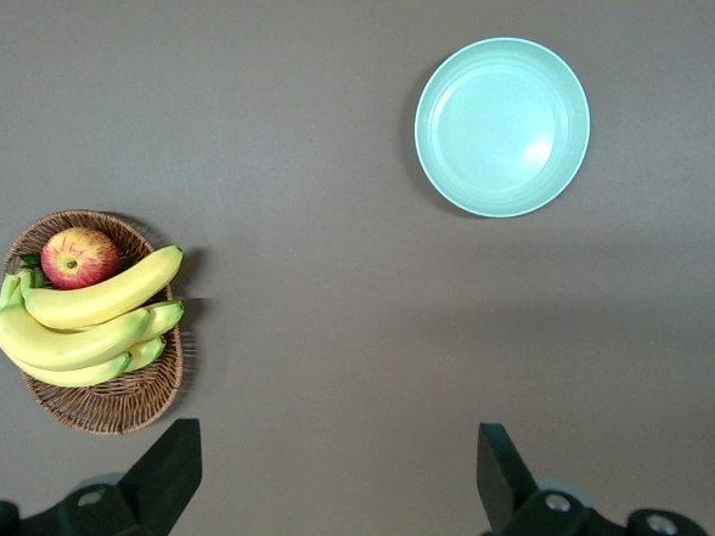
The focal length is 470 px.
Estimate the real-world distance between the surface at x=677, y=486 and the surface at x=183, y=254. about 69.2 centimetres
Give me the depth of the surface at x=564, y=316. about 57.7 centimetres
Quick check: how far is the surface at x=500, y=400 from the surface at x=89, y=165? about 58.6 centimetres
distance from camera to the surface at x=358, y=323? about 59.0 centimetres
Depth estimate for the surface at x=89, y=165, please. about 57.7 centimetres
What distance separates the surface at x=615, y=163 from the surface at x=564, y=316? about 19.4 centimetres
Quick one: depth of the surface at x=615, y=163? about 55.1 centimetres
